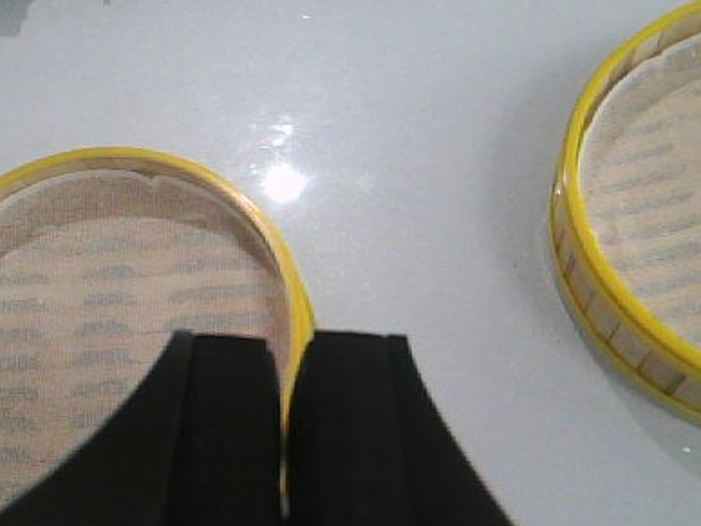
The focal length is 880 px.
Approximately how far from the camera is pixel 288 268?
0.432 meters

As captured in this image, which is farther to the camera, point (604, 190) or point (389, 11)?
point (389, 11)

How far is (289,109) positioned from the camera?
537 mm

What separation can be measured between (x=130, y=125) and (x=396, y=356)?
46.6 centimetres

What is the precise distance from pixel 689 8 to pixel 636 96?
0.050 metres

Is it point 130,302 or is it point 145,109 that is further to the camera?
point 145,109

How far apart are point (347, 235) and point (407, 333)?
66 mm

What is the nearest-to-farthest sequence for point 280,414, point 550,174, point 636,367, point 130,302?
point 280,414 < point 636,367 < point 130,302 < point 550,174

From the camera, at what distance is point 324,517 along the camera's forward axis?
0.267 ft

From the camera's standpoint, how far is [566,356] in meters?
0.467

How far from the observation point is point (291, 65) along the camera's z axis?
1.800 feet

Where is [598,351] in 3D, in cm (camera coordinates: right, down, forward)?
(12.5, 4.4, 46.5)

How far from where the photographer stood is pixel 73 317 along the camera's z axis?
0.469 metres

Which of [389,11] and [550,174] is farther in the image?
[389,11]

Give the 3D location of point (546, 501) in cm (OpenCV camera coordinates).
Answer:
(9.3, 11.3, 44.3)

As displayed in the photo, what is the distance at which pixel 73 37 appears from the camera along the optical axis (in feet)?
1.879

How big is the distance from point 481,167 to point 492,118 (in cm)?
3.3

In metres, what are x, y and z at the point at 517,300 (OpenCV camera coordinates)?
(0.088, 0.020, 0.480)

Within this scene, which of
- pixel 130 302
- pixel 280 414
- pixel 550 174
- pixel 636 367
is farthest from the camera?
pixel 550 174

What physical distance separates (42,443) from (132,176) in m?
0.147

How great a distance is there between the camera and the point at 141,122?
0.544 m

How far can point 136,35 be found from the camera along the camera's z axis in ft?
1.865

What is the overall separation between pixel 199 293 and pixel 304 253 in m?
0.067
